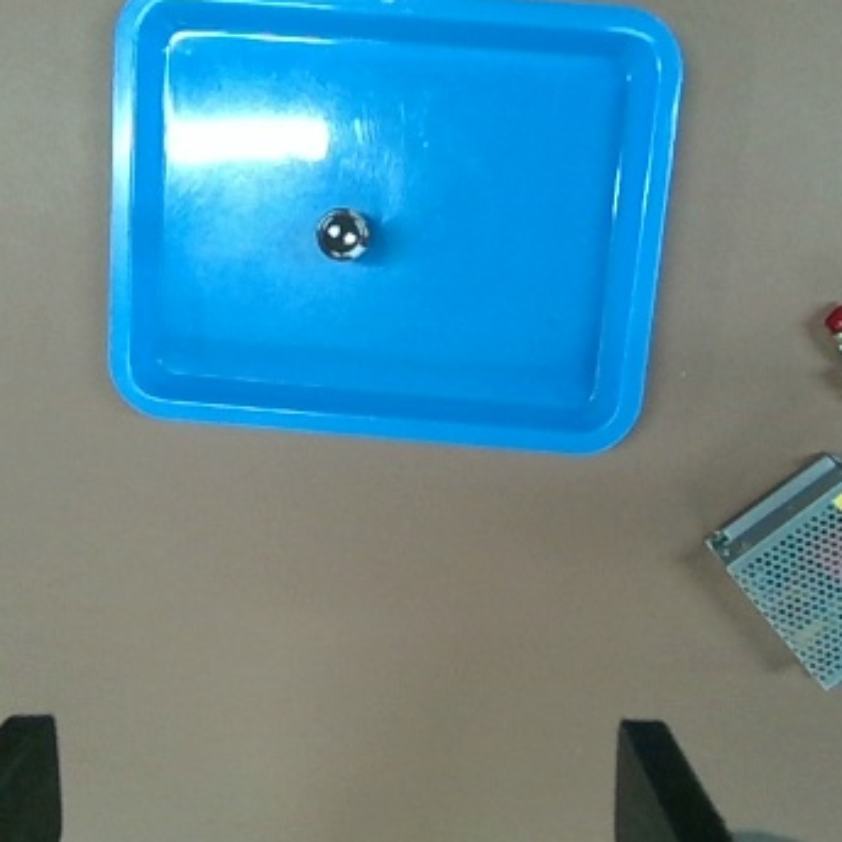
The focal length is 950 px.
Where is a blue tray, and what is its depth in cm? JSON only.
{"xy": [392, 197], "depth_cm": 59.2}
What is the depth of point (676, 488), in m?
0.62
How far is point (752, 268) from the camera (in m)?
0.59
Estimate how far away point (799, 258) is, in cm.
59.0
